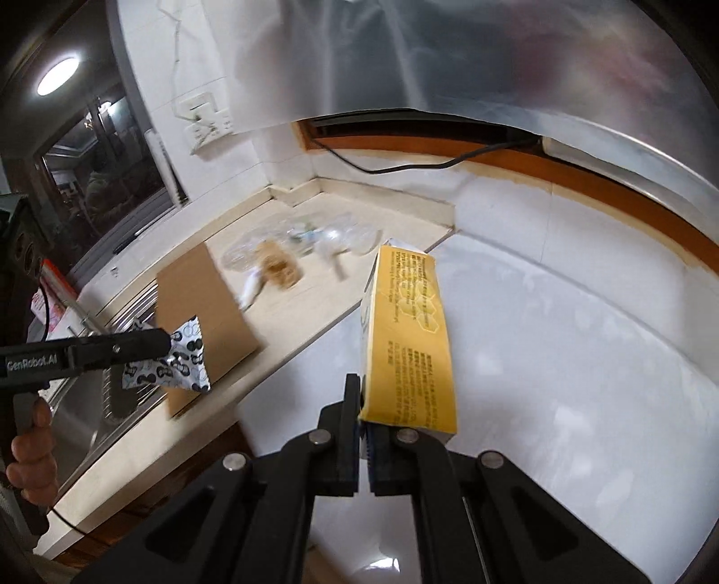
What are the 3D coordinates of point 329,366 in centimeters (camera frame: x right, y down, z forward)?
(-3.3, 6.2, 28.7)

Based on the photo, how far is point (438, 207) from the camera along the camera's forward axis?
400mm

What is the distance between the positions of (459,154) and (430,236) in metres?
0.138

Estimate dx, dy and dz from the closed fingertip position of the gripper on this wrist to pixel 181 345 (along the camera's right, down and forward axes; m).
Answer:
(-0.125, -0.011, 0.030)

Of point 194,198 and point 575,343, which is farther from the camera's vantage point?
point 194,198

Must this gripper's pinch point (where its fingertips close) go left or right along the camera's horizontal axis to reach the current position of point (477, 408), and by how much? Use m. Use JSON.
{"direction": "right", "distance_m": 0.103}

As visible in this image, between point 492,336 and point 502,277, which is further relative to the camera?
point 502,277

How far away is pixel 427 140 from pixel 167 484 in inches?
24.25

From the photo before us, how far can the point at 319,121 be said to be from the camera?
45.9 cm

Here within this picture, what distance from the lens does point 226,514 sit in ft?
0.147

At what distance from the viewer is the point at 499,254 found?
1.123 feet

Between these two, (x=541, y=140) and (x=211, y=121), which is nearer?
(x=541, y=140)

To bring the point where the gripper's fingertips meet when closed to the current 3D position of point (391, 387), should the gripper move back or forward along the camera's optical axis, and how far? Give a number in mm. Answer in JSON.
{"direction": "back", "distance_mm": 37}

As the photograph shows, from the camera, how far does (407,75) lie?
22.8cm

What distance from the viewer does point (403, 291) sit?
123mm

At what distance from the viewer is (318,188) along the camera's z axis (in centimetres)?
64.2

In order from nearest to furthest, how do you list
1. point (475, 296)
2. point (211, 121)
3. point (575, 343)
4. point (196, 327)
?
1. point (196, 327)
2. point (575, 343)
3. point (475, 296)
4. point (211, 121)

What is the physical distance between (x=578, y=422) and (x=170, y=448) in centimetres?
44.0

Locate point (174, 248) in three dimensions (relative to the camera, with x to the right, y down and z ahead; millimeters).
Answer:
(-501, -163, 607)

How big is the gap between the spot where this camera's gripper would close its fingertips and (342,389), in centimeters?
14.3

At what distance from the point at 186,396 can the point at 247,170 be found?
62.4 centimetres

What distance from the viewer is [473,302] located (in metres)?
0.299

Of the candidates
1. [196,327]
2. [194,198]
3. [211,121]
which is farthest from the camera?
[194,198]

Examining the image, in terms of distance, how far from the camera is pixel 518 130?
225 mm

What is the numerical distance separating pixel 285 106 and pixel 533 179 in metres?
0.398

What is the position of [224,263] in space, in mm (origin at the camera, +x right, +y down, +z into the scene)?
(-268, -90, 490)

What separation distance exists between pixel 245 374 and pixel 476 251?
1.127 feet
